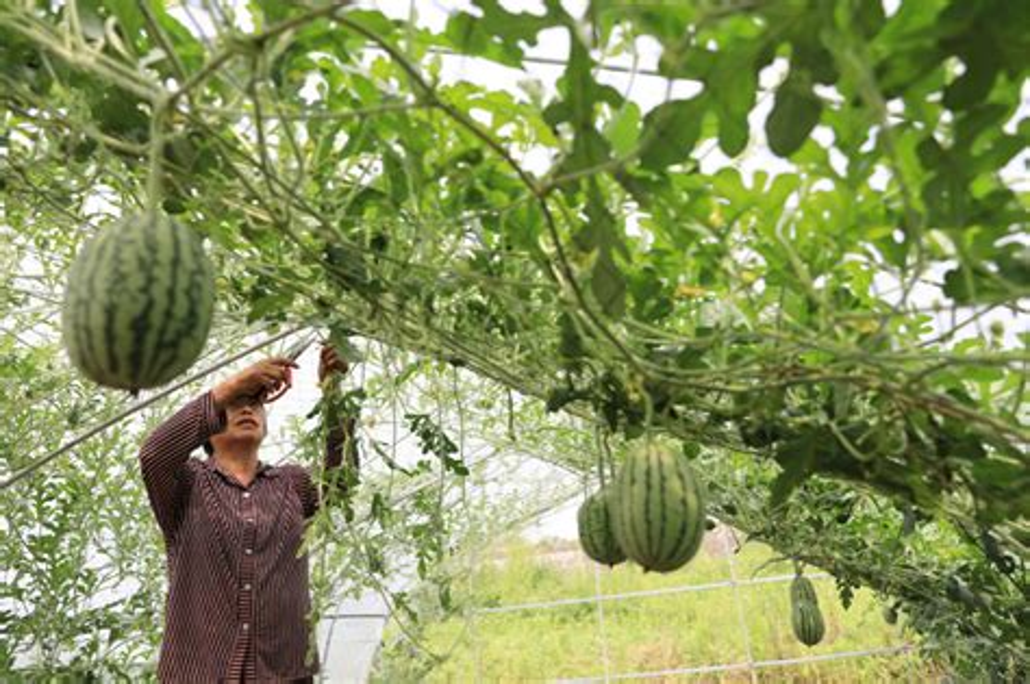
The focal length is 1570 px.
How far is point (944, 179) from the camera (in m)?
1.608
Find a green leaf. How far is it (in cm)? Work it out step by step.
Pixel: (792, 116)
Opposite edges: (781, 155), (800, 81)
Size in the image = sqrt((800 - 781)^2 + (155 - 81)^2) = 76 px
Actual size ≈ 7.8 cm
Depth = focal length * actual size / size in the image = 1570 * 7.8 / 76 = 161.1 cm
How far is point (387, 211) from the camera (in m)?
2.014
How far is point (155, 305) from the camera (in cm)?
161.1
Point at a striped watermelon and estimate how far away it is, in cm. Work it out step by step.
Pixel: (137, 302)
Opposite edges: (109, 385), (168, 220)
Size in the image = sqrt((168 - 109)^2 + (385 - 220)^2) = 175 px
Actual size ≈ 18.0 cm
Depth = focal length * actual size / size in the image = 1570 * 18.0 / 175 = 161.5 cm
